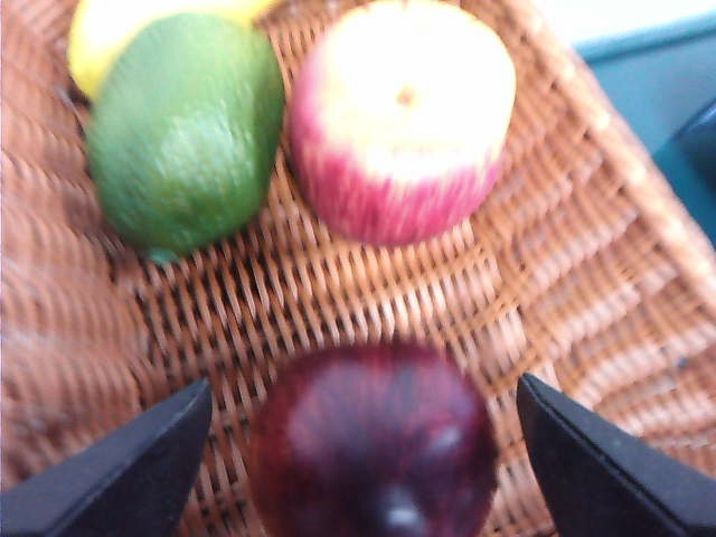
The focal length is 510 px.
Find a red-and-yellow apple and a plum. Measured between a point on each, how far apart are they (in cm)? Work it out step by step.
Red-and-yellow apple: pixel (403, 116), depth ≈ 14.0 cm
Plum: pixel (375, 441), depth ≈ 10.8 cm
Offset across the image ≈ 7.9 cm
Depth offset = 14.0 - 10.8 = 3.2 cm
Total distance = √(offset across the image² + depth offset²) = √(7.9² + 3.2²) = 8.5 cm
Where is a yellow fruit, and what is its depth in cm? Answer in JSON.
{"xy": [112, 33], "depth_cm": 17.2}
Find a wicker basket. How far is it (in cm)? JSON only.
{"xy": [581, 280], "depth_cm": 17.2}
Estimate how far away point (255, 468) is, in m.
0.12
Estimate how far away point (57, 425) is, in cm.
12.3
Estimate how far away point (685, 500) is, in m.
0.07
